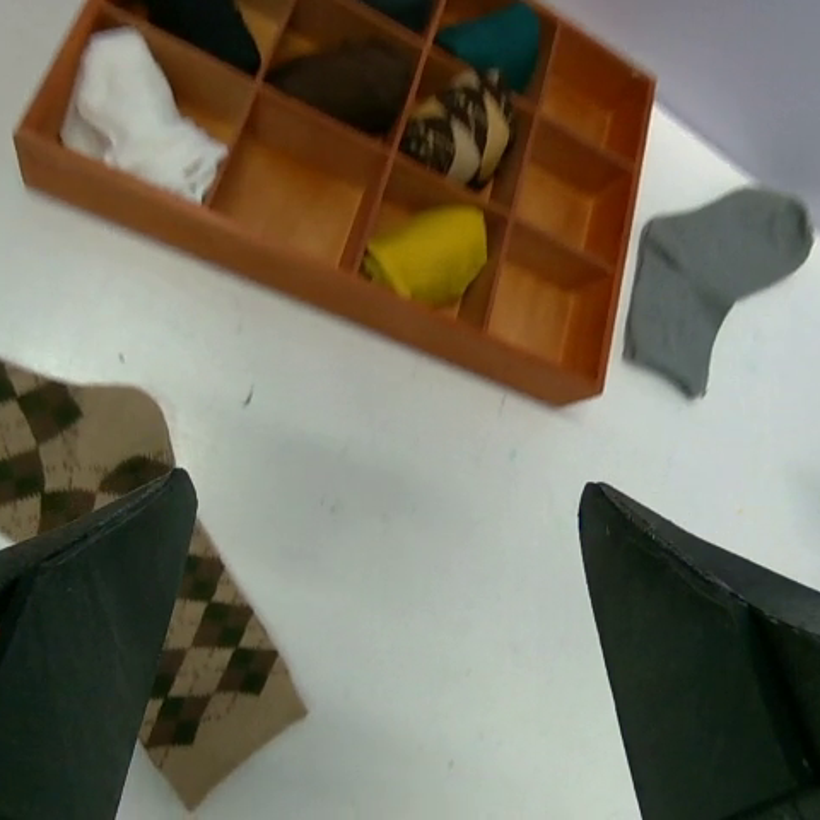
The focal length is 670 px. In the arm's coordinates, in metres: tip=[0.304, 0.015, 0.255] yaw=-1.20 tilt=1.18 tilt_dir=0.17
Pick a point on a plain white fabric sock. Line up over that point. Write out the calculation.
Plain white fabric sock: pixel (125, 120)
Going straight down, the gripper lands at: (215, 545)
Offset right in the image ≈ -0.070 m
Offset up in the image ≈ 0.205 m
Image right, in the arm's axes = (cos(yaw), sin(yaw)) = (cos(-1.20), sin(-1.20)) = (0.362, -0.932)
Image up, in the arm's axes = (-sin(yaw), cos(yaw)) = (0.932, 0.362)
Move = offset right × image right + offset up × image up = -0.070 × (0.362, -0.932) + 0.205 × (0.932, 0.362) = (0.166, 0.139) m
New position = tip + move = (0.304, 0.015) + (0.166, 0.139) = (0.470, 0.154) m
Distance to move = √(0.166² + 0.139²) = 0.217 m
Lined up before the move (within 0.02 m)? 0.217 ≥ 0.02, so no
